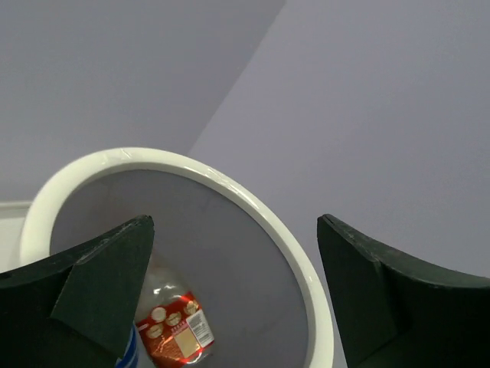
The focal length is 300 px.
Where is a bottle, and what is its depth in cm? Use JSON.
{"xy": [162, 295], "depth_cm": 36.5}
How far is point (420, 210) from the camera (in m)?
0.391
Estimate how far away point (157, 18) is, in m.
0.396
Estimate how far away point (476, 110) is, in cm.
35.1
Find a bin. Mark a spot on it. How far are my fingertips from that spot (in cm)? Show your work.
Where the fingertips would meet: at (235, 221), depth: about 14.9 cm
Bin: at (253, 277), depth: about 34.2 cm
Ahead = object depth - fingertip depth = 34.2 - 14.9 = 19.3 cm
Right of the fingertips: about 1.3 cm
Down from the fingertips: about 8.6 cm
Total distance = sqrt(ahead^2 + right^2 + down^2) = sqrt(19.3^2 + 1.3^2 + 8.6^2) = 21.2 cm
